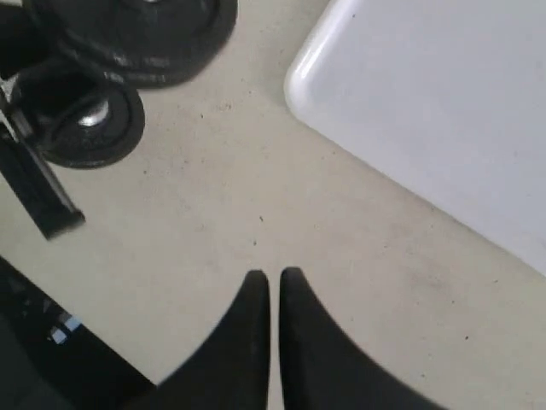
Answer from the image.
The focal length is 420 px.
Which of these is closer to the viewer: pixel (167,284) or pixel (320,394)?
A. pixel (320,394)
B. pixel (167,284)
A.
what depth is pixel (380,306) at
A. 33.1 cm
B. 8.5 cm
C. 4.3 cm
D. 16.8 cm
A.
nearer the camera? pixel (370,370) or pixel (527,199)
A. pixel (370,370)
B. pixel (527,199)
A.
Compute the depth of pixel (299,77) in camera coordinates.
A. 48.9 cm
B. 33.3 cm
B.
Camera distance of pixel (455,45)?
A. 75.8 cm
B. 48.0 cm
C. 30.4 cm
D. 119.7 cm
C.
